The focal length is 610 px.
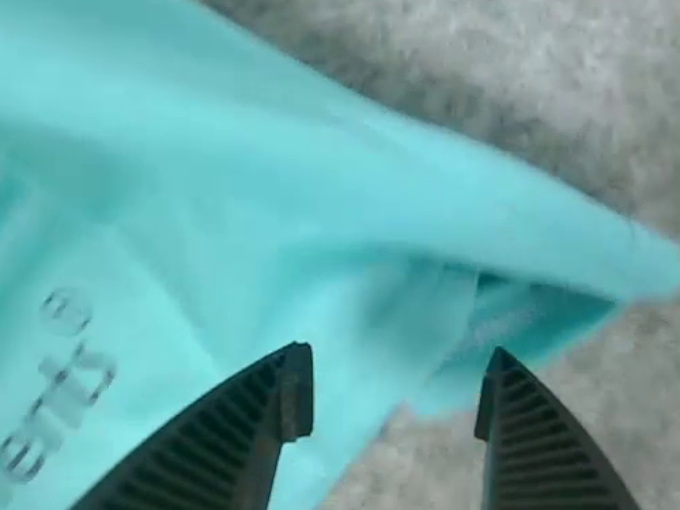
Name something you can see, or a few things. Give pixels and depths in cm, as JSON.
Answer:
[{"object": "teal shirt", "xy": [180, 207], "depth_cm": 14.7}]

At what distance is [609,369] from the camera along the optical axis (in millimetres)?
169

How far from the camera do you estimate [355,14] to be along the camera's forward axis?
0.140m

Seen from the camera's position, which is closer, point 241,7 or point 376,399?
point 241,7

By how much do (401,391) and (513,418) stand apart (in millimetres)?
61

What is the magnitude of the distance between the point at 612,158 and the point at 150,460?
0.124m

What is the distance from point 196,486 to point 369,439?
0.092m

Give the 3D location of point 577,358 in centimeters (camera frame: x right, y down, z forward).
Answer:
(6.6, 2.9, 16.8)

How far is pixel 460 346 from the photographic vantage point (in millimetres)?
156

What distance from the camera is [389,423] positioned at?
174 millimetres

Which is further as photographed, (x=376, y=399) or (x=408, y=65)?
(x=376, y=399)

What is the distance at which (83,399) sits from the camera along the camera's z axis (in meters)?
0.165

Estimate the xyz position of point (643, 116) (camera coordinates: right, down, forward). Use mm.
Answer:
(73, -34, 147)

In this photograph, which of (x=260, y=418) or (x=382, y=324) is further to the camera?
(x=382, y=324)

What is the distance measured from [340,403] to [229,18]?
0.102 metres

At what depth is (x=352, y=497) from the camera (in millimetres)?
183

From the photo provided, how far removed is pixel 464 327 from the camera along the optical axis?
0.155 metres

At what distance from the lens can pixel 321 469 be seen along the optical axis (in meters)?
0.179
